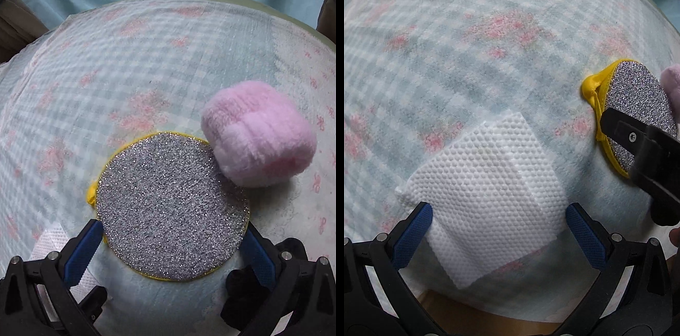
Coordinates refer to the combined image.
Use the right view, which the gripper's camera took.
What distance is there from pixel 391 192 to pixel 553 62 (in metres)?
0.15

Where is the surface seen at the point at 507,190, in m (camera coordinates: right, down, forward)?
(-0.003, 0.014, 0.100)

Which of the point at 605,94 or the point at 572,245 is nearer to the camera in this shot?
the point at 605,94

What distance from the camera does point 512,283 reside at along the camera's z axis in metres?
0.12

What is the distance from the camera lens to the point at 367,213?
93 mm

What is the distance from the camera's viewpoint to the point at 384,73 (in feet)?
0.26

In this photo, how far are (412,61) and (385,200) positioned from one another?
109 millimetres

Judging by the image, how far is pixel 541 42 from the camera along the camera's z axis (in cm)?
8.8

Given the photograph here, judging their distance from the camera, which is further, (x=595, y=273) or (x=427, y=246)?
(x=595, y=273)

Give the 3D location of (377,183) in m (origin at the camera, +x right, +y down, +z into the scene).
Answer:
(-0.104, 0.014, 0.091)

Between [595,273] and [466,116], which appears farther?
[595,273]

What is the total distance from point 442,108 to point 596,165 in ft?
0.37

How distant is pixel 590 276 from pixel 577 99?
0.17 m

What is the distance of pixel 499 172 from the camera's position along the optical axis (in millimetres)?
98

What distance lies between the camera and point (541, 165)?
10.0 cm

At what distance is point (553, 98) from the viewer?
0.313ft

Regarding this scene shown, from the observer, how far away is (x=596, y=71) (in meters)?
0.10
